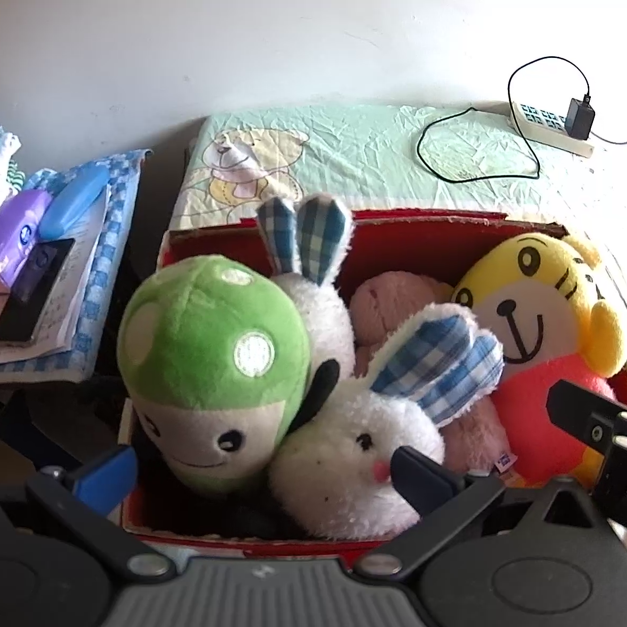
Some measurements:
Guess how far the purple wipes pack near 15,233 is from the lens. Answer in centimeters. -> 43.3
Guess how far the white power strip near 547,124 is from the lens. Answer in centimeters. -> 46.8
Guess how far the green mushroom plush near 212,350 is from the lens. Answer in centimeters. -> 12.9
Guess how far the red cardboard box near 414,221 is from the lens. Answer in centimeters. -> 23.6
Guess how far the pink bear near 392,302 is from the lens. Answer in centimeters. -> 23.8
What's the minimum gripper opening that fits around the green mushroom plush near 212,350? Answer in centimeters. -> 7.3
